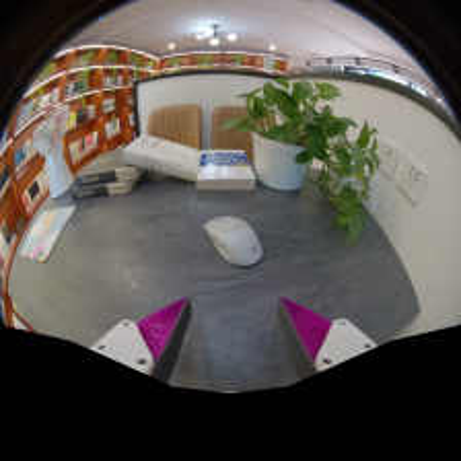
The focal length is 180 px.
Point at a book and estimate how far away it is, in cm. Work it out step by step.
Location: (219, 169)
Endpoints: (198, 169), (252, 169)
Span in pixels = 252 - 198 = 54 px
Real span ≈ 13.7 cm
Depth = focal length · real span / span in pixels = 180 · 13.7 / 54 = 45.7 cm
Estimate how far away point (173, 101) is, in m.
1.060
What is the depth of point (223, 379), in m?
0.149
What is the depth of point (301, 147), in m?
0.334
